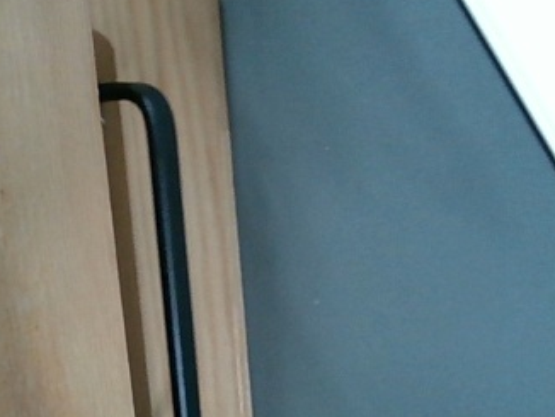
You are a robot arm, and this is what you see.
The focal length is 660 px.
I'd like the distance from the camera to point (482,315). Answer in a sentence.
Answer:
The camera is 354mm from point (482,315).
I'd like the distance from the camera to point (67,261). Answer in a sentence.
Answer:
I'd estimate 196mm.
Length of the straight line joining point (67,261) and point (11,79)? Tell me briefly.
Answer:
Roughly 57mm.
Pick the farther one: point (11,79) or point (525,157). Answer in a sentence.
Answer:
It's point (525,157).
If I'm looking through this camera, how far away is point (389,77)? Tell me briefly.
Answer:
Looks like 350mm.
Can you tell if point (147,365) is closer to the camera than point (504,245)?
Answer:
yep
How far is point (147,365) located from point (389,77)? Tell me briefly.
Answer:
Approximately 190mm.
